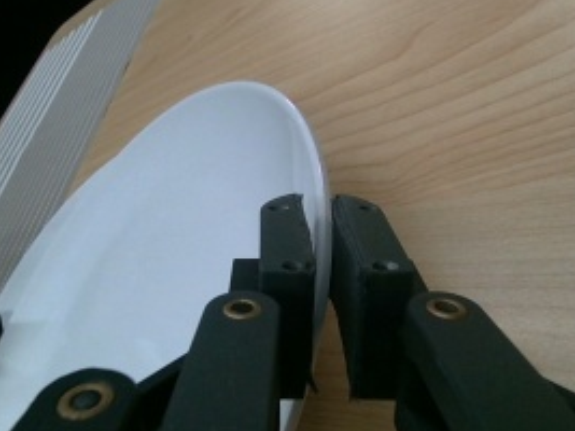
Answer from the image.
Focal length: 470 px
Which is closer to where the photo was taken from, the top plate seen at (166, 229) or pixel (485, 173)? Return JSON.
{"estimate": "pixel (485, 173)"}
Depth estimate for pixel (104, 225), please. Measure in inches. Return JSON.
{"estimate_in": 9.3}
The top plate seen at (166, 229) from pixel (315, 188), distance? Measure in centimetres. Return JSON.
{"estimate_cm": 12.0}
